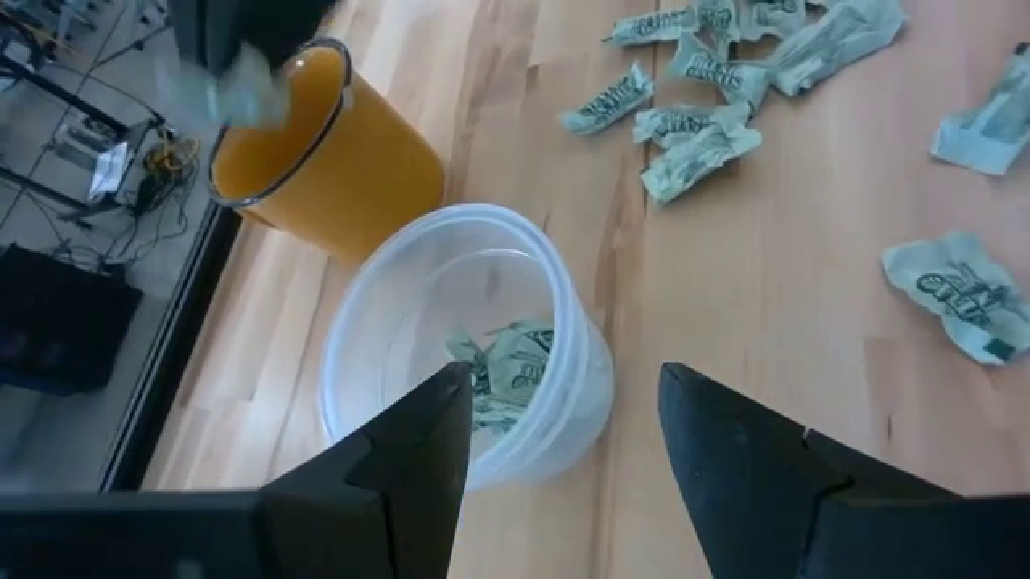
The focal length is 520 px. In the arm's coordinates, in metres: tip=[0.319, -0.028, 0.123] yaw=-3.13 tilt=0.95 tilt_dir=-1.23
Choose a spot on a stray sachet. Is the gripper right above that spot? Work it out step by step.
Stray sachet: at (942, 271)
Going straight down, the gripper lands at: (677, 484)
Offset right in the picture: about 0.108 m
Offset up in the picture: about 0.063 m
Picture right, in the arm's axes = (cos(yaw), sin(yaw)) = (cos(-3.13), sin(-3.13)) = (-1.000, -0.012)
Picture up, in the arm's axes = (-sin(yaw), cos(yaw)) = (0.012, -1.000)
Move = offset right * picture right + offset up * picture up = 0.108 * (-1.000, -0.012) + 0.063 * (0.012, -1.000) = (-0.107, -0.064) m
New position = tip + move = (0.319, -0.028) + (-0.107, -0.064) = (0.212, -0.092) m
Length of the move = sqrt((-0.107)^2 + (-0.064)^2) = 0.125 m
Lined up (within 0.02 m)? 0.125 >= 0.02, so no
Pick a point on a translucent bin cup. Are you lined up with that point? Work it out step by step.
Translucent bin cup: at (467, 272)
Going straight down, the gripper lands at: (677, 484)
Offset right in the picture: about -0.063 m
Offset up in the picture: about 0.081 m
Picture right, in the arm's axes = (cos(yaw), sin(yaw)) = (cos(-3.13), sin(-3.13)) = (-1.000, -0.012)
Picture up, in the arm's axes = (-sin(yaw), cos(yaw)) = (0.012, -1.000)
Move = offset right * picture right + offset up * picture up = -0.063 * (-1.000, -0.012) + 0.081 * (0.012, -1.000) = (0.064, -0.080) m
New position = tip + move = (0.319, -0.028) + (0.064, -0.080) = (0.383, -0.108) m
Length of the move = sqrt(0.064^2 + (-0.080)^2) = 0.102 m
Lined up (within 0.02 m)? 0.102 >= 0.02, so no
